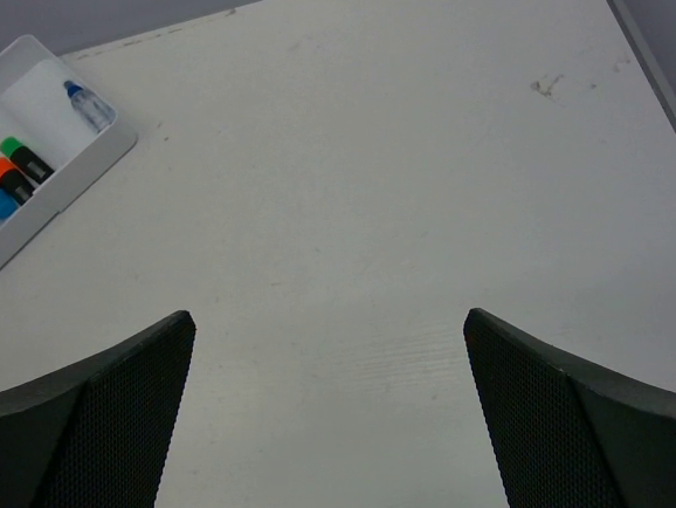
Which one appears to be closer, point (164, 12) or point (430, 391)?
point (430, 391)

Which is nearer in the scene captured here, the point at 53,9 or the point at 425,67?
the point at 425,67

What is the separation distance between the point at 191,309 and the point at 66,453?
39.7cm

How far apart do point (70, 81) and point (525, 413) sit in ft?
2.303

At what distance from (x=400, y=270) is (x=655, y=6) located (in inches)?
16.02

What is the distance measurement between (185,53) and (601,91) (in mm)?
515

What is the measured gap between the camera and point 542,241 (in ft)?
1.375

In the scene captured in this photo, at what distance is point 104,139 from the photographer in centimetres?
53.8

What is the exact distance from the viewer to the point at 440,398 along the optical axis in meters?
0.382

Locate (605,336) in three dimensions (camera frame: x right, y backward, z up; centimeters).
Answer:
(21.9, -37.6, -6.8)

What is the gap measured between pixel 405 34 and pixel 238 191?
0.278 metres

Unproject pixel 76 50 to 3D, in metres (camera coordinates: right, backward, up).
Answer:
(-0.396, -0.686, 0.307)

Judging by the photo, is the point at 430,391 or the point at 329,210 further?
the point at 329,210

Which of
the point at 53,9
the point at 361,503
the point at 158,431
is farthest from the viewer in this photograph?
the point at 53,9

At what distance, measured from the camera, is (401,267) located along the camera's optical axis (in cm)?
43.6

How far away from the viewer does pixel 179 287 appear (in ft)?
1.561

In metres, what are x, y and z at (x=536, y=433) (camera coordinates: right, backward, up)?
(0.044, -0.100, -0.039)

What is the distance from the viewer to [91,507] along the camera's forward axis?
3.45 inches

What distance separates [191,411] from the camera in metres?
0.419

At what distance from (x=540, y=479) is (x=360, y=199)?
15.42 inches

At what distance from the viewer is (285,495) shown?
0.374 meters

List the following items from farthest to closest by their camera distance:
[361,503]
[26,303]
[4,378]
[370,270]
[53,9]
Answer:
[53,9] → [26,303] → [4,378] → [370,270] → [361,503]

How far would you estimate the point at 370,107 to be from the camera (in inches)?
20.55
